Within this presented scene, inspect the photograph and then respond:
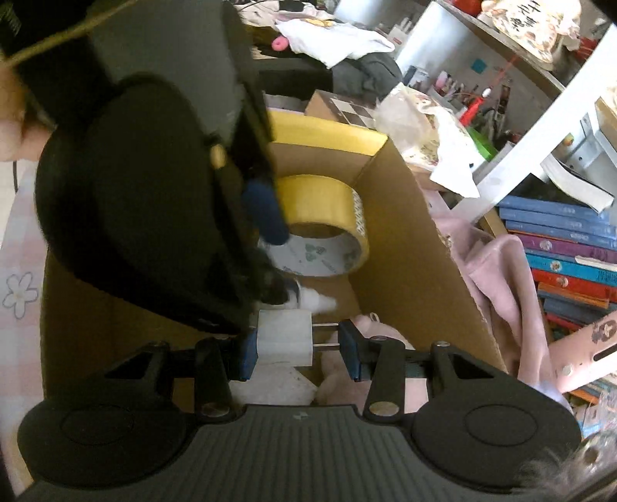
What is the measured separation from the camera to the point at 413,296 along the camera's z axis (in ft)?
0.62

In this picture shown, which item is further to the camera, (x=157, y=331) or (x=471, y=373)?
(x=157, y=331)

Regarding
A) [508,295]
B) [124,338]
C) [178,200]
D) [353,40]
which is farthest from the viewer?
[353,40]

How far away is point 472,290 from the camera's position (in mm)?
316

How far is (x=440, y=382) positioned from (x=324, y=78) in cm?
54.0

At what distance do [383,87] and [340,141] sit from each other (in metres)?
0.37

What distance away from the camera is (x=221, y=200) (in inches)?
3.08

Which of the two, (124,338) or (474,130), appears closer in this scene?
(124,338)

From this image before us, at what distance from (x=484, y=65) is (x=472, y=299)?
767mm

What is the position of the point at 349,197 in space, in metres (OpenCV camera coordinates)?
(0.036, -0.044, 0.203)

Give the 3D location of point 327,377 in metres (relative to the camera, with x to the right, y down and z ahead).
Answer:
(0.019, 0.078, 0.175)

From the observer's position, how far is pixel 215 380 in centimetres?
6.9

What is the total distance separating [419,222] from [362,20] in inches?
38.34

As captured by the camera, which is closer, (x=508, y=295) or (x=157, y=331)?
(x=157, y=331)

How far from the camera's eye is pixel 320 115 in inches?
14.24

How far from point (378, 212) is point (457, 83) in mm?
681

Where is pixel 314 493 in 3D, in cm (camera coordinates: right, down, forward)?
(0.2, 3.7, 3.4)

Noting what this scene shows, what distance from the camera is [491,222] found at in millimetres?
387

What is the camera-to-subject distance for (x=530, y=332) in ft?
0.82

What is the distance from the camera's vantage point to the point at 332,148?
20.1 cm

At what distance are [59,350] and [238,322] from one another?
78 mm

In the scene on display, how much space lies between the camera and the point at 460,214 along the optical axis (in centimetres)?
40.9

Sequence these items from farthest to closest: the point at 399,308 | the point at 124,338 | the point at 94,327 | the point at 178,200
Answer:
the point at 399,308 → the point at 124,338 → the point at 94,327 → the point at 178,200
